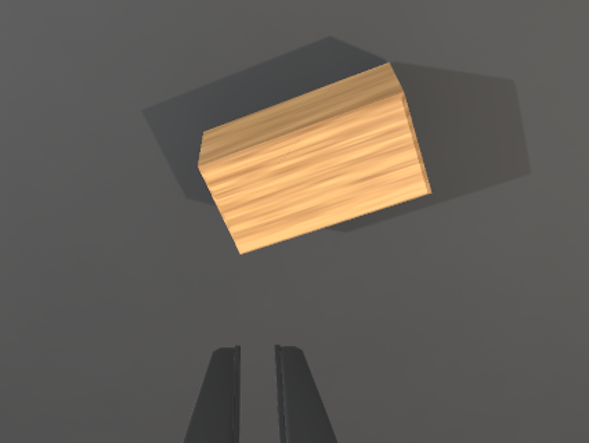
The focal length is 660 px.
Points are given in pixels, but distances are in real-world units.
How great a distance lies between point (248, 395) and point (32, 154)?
5.61 inches

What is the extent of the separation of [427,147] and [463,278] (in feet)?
0.200

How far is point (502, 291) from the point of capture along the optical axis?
0.895 ft

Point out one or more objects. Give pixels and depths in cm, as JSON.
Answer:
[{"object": "block", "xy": [314, 159], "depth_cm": 20.6}]

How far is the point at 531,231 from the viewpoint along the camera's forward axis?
25.9 centimetres

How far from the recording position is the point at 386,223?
0.254 m

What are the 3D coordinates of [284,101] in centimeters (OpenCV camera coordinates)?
(-0.4, -4.0, 22.5)

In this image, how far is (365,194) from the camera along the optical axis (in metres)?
0.214

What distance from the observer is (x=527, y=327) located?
283 millimetres

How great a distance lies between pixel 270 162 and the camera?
20.6 cm

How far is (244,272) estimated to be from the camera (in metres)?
0.263

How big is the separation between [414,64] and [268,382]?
151 millimetres

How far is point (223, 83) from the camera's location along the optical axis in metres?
0.222

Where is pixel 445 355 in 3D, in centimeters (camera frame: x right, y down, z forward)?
(6.5, 5.8, 29.0)
